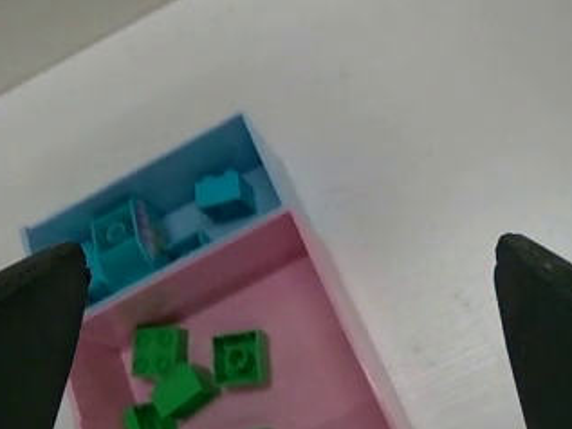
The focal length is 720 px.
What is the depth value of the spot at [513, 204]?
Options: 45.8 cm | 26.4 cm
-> 45.8 cm
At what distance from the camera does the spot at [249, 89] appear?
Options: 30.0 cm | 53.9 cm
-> 53.9 cm
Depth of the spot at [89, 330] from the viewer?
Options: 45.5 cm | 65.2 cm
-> 45.5 cm
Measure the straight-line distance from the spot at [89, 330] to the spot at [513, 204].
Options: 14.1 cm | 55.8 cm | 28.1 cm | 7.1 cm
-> 28.1 cm
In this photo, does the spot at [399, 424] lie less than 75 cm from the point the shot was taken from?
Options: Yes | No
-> Yes
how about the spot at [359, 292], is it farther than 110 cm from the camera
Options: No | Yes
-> No
